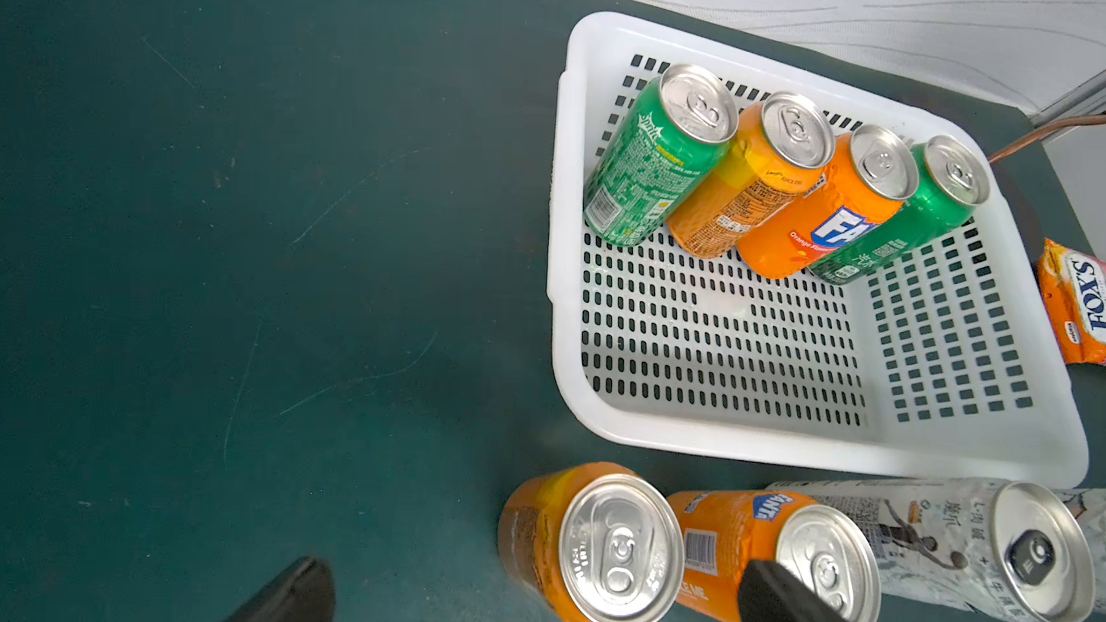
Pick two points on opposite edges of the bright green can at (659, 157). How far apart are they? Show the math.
True size ~ 5.9 cm
Opposite edges: (622, 122), (692, 188)
Size in the image = sqrt((692 - 622)**2 + (188 - 122)**2) = 96 px
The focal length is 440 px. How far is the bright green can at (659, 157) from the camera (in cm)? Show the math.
Distance from the camera = focal length * true size / size in the image = 440 * 5.9 / 96 = 27.0 cm
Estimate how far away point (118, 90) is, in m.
0.30
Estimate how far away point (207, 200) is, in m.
0.29
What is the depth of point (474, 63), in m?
0.38
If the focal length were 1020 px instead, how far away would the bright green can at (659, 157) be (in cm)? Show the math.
Distance from the camera = focal length * true size / size in the image = 1020 * 5.9 / 96 = 62.7 cm
